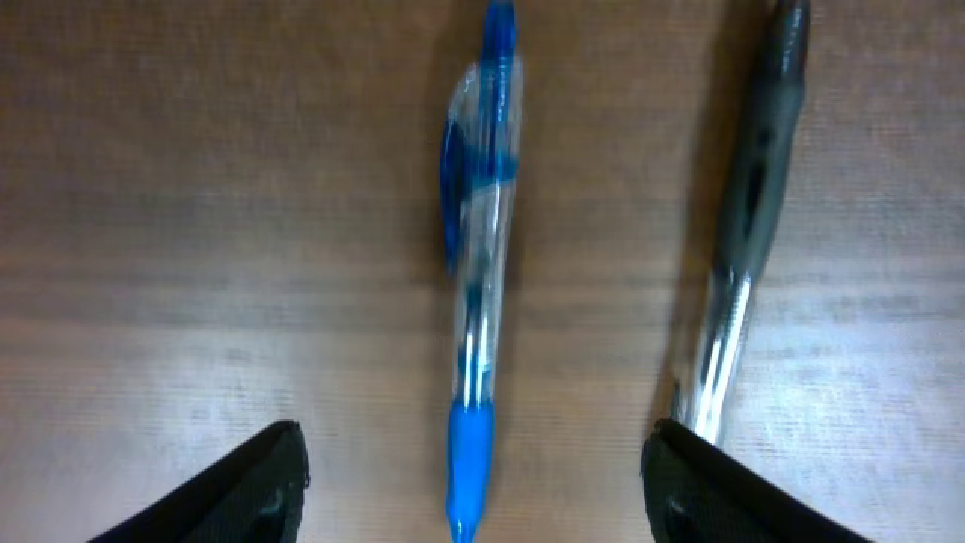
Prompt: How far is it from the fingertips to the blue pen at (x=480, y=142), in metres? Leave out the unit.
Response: 0.060

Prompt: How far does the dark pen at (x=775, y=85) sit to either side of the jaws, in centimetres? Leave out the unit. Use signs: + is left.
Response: -5.6

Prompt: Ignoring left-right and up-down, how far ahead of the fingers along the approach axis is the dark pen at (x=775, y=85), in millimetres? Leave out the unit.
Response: 27

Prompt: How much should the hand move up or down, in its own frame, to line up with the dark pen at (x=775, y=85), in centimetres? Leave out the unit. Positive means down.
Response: -6.4

